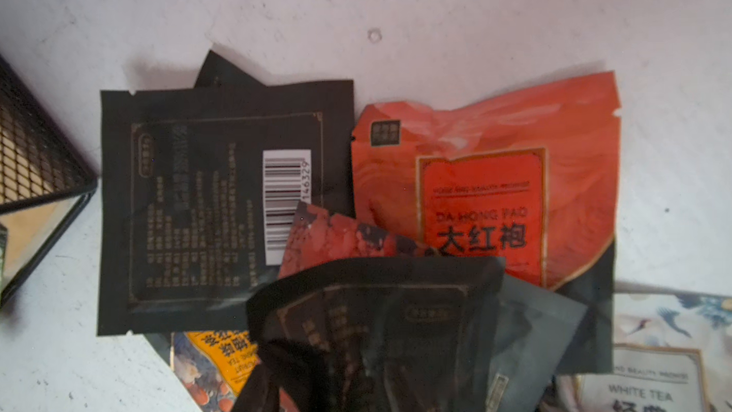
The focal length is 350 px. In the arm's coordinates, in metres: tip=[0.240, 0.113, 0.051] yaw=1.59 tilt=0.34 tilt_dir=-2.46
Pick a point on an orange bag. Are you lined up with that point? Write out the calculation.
Orange bag: at (493, 178)
Going straight down, the gripper lands at: (340, 386)
Offset right in the picture: about 0.041 m
Offset up in the picture: about 0.051 m
Picture right, in the arm's axes = (cos(yaw), sin(yaw)) = (cos(1.59), sin(1.59)) = (-0.019, 1.000)
Picture up, in the arm's axes = (-sin(yaw), cos(yaw)) = (-1.000, -0.019)
Move = offset right * picture right + offset up * picture up = 0.041 * (-0.019, 1.000) + 0.051 * (-1.000, -0.019) = (-0.052, 0.040) m
New position = tip + move = (0.240, 0.113) + (-0.052, 0.040) = (0.188, 0.153) m
Length of the move = sqrt((-0.052)^2 + 0.040^2) = 0.066 m
Lined up (within 0.02 m)? 0.066 >= 0.02, so no
